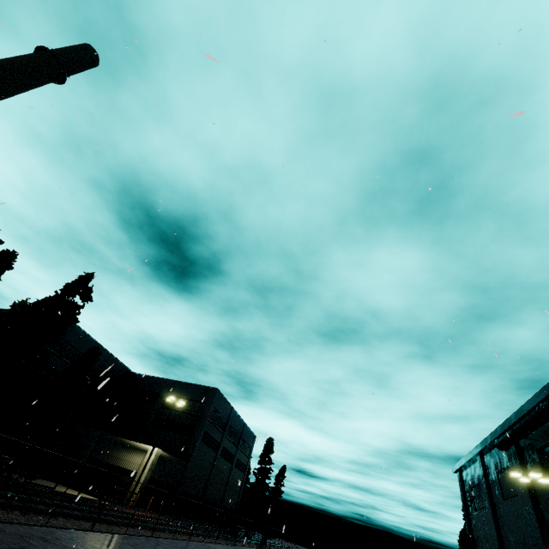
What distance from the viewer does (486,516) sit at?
3375cm

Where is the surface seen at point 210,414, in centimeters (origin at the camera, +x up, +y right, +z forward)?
(-2085, -950, 4081)

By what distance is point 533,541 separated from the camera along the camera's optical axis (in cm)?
2480

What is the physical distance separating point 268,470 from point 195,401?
4310 cm

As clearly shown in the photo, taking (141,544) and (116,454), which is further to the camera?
(116,454)

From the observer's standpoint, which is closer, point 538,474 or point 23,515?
point 23,515

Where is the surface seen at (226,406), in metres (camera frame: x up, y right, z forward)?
(-21.84, -7.90, 45.53)

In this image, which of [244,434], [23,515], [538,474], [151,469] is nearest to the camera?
[23,515]

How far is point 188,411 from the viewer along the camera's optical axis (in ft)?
133

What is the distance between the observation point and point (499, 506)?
101ft

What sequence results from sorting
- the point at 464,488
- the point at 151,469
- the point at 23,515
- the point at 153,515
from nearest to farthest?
1. the point at 23,515
2. the point at 153,515
3. the point at 151,469
4. the point at 464,488

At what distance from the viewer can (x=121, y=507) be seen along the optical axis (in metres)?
22.9

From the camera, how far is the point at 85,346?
38.5 metres

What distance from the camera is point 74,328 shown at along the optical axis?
36906 mm

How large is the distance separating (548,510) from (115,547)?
109 feet

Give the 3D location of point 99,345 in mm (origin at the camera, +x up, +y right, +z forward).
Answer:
(-10482, -25855, 40656)

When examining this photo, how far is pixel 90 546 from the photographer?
30.9 ft

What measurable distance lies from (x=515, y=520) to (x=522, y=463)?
21.8 feet

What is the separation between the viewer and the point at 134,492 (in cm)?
2608

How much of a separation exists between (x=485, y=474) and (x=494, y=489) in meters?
1.79

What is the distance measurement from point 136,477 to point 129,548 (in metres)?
21.4

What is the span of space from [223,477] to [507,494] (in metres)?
38.3

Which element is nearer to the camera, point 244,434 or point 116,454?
point 116,454
